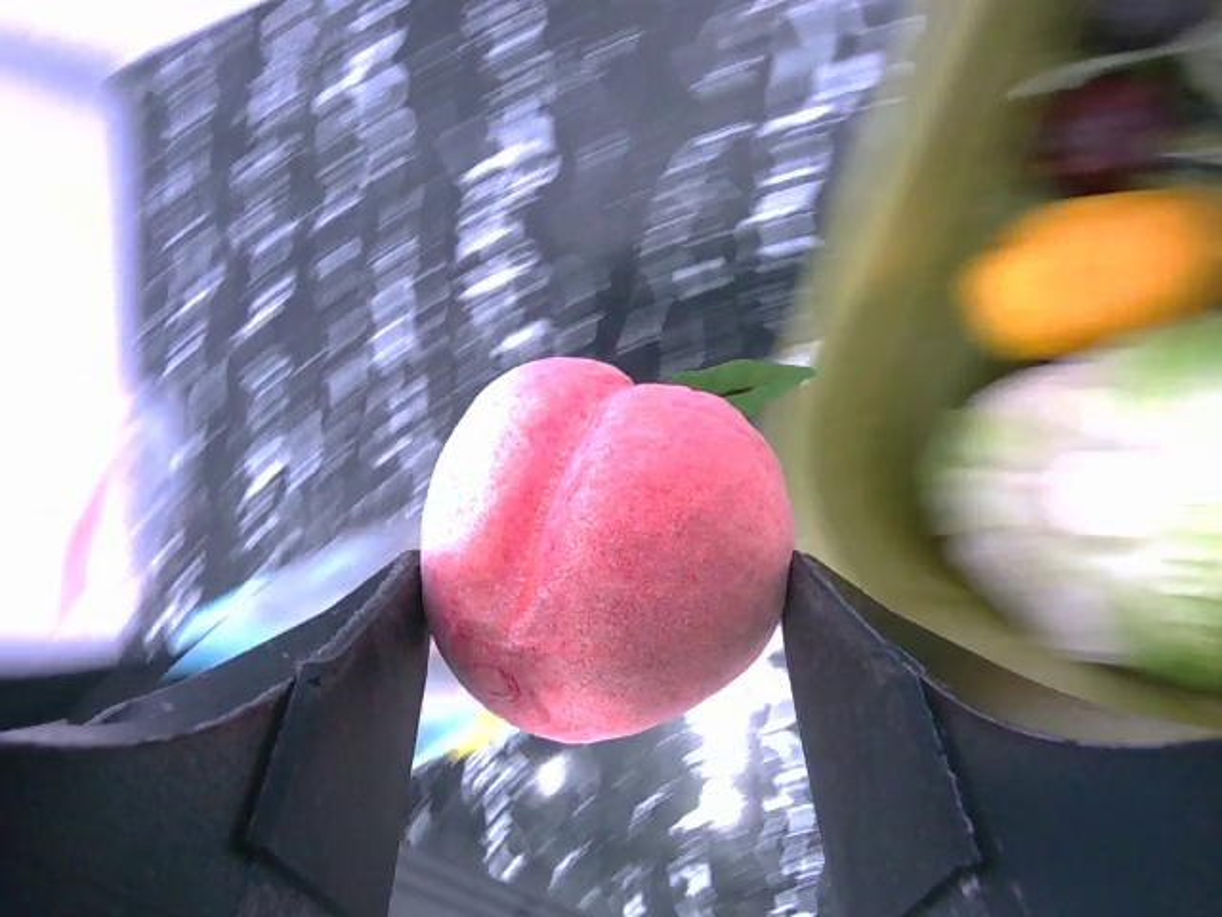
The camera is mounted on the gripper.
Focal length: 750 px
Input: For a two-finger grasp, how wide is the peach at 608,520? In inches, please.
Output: roughly 2.6 inches
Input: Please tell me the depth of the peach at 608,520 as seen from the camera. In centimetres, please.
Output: roughly 11.9 centimetres
